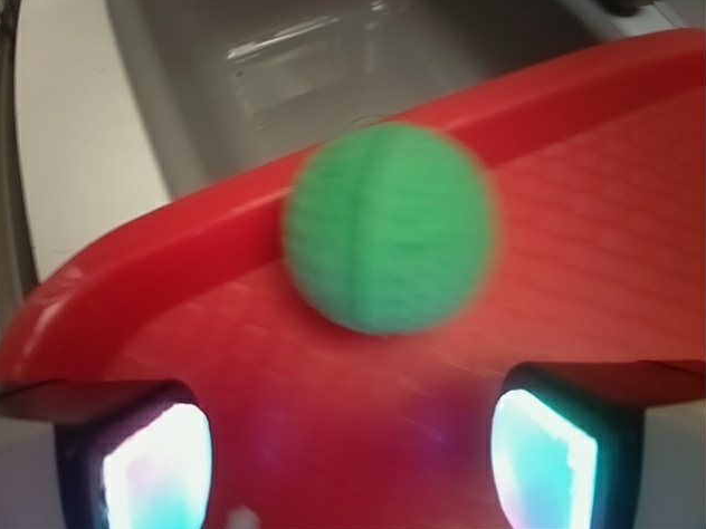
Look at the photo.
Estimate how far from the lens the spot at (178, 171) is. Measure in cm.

12.5 centimeters.

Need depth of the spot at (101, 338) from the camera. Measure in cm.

8.4 centimeters.

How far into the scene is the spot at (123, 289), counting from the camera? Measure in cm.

8.2 centimeters.

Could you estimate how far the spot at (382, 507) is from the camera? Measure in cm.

7.7 centimeters.

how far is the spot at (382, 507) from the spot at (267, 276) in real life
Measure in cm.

5.9 centimeters.

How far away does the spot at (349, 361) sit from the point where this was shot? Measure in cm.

8.7 centimeters.

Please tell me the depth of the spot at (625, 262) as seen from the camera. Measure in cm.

9.7 centimeters.

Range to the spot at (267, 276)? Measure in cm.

9.3 centimeters.

